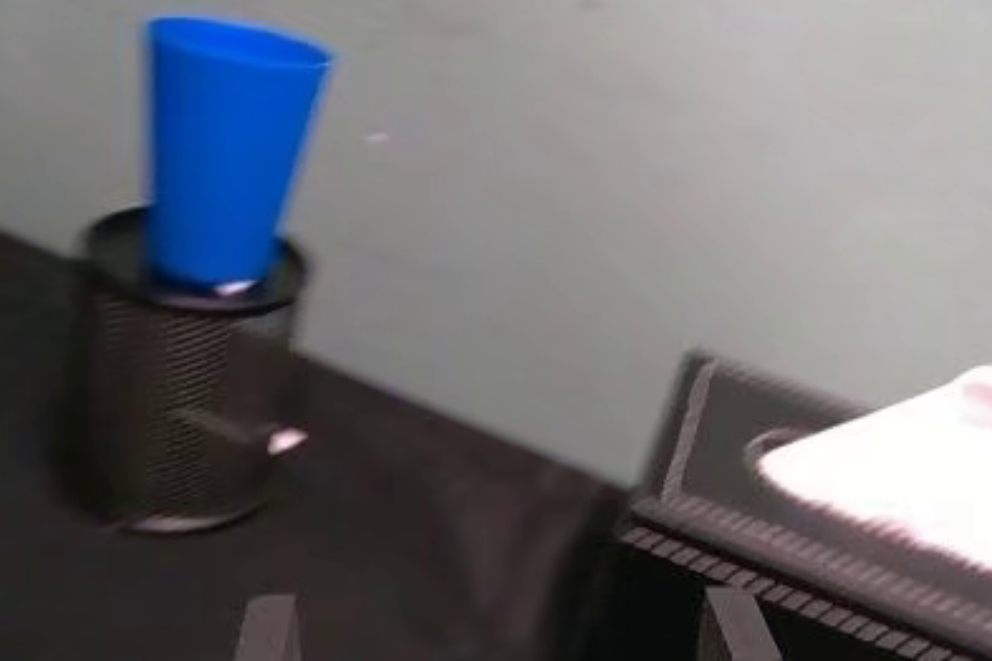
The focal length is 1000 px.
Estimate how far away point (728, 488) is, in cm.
30.4
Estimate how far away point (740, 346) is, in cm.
69.4
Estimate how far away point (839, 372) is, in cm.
67.2
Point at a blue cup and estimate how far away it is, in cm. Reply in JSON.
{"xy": [236, 89], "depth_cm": 31.1}
